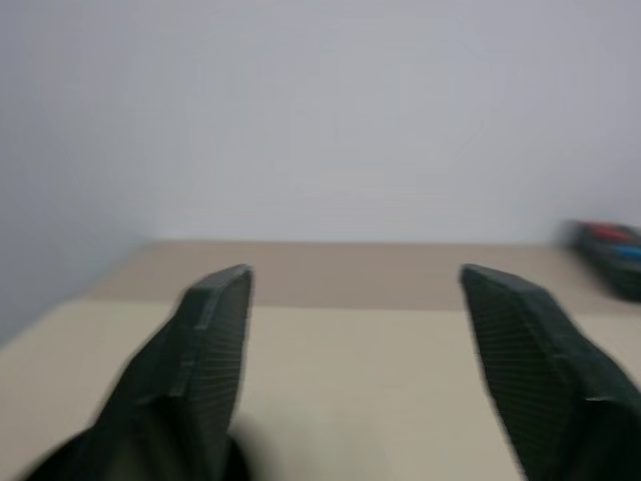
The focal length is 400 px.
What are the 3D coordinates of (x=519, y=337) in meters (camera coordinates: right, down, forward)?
(0.036, 0.017, 0.072)

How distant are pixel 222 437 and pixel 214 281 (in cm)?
3.1

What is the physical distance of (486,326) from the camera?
0.287 feet

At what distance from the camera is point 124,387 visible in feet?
0.203

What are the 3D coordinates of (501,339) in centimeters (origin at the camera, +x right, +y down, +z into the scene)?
(3.6, 2.0, 7.9)

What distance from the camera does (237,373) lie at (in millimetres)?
85

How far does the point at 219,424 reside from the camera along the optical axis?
7.1 cm

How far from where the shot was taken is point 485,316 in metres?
0.088

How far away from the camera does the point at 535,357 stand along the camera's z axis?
67 mm

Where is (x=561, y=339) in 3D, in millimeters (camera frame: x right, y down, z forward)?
(40, 16, 65)

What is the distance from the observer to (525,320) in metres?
0.070

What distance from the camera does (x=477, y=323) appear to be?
0.093 m

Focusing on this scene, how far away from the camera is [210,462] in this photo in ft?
0.220
